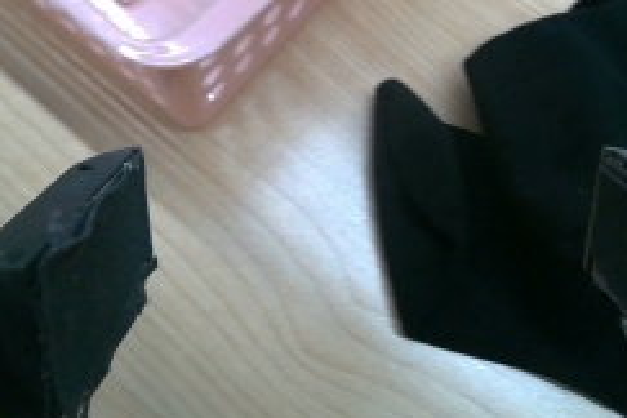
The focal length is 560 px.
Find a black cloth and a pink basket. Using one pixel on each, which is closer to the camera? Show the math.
Black cloth: pixel (584, 89), depth: about 19.6 cm
Pink basket: pixel (181, 45), depth: about 13.9 cm
Compare the depths: 13.9 < 19.6
Answer: pink basket
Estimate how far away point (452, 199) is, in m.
0.208
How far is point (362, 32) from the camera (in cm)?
23.8
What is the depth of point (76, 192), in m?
0.080
